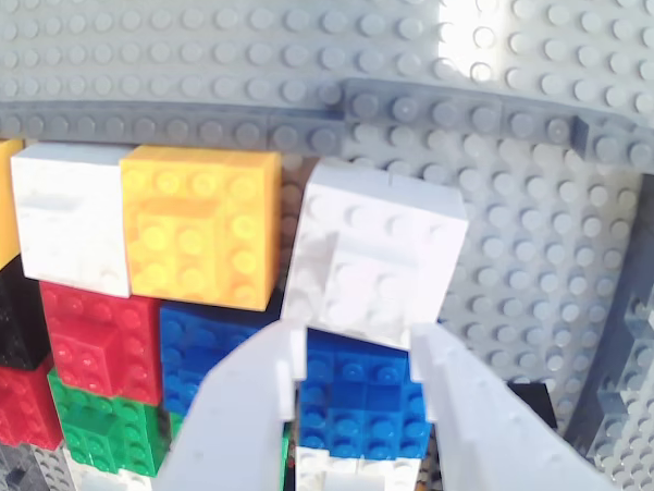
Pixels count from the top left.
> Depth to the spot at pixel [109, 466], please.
Close to 5.7 in.
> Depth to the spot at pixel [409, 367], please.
Close to 5.1 in.
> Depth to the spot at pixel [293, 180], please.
Close to 5.4 in.
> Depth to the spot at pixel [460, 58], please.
Close to 4.8 in.
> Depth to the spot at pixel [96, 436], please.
Close to 5.6 in.
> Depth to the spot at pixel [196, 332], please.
Close to 5.2 in.
